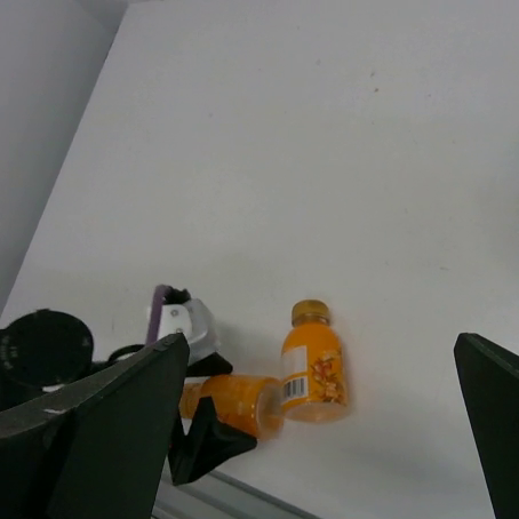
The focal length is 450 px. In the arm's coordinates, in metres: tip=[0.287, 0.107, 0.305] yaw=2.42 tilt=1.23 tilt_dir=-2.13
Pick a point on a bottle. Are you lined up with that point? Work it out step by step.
Bottle: at (313, 384)
Spot straight below the gripper: (460, 402)
Error right in the picture ~ -0.119 m
Error up in the picture ~ 0.015 m
Picture right, in the arm's axes = (cos(yaw), sin(yaw)) = (cos(2.42), sin(2.42)) = (-0.751, 0.661)
Picture up, in the arm's axes = (-sin(yaw), cos(yaw)) = (-0.661, -0.751)
Move = error right * picture right + error up * picture up = -0.119 * (-0.751, 0.661) + 0.015 * (-0.661, -0.751) = (0.079, -0.090) m
Goal = tip + move = (0.287, 0.107) + (0.079, -0.090) = (0.366, 0.017) m
Distance to move = sqrt(0.079**2 + (-0.090)**2) = 0.120 m
Lined up (within 0.02 m)? 0.120 >= 0.02, so no
